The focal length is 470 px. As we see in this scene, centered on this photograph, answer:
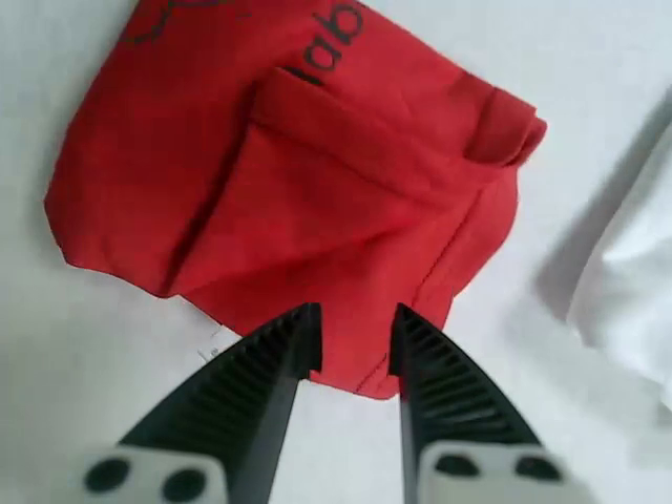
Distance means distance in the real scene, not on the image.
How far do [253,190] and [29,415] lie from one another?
5.33 inches

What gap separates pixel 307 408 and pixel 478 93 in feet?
0.502

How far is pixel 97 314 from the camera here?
200 millimetres

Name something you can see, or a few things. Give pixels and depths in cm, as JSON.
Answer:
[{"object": "red shirt", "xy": [284, 190], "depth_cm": 18.1}]

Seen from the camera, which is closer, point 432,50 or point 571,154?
point 432,50

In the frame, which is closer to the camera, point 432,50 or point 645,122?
point 432,50

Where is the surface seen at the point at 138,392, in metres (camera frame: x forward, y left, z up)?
(0.203, 0.089, -0.060)

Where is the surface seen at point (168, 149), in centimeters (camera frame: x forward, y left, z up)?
(18.0, 6.8, 3.9)

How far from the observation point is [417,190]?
0.181 meters

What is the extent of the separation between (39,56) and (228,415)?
0.601ft

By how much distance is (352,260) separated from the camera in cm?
18.5

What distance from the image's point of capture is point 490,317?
221 millimetres

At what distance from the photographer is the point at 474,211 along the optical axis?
19.3cm

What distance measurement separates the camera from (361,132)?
17.7 centimetres

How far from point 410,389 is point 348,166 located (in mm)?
103

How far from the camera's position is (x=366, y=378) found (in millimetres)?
199

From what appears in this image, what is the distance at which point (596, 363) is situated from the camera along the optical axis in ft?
0.748

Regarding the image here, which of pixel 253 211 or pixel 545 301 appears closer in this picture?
pixel 253 211
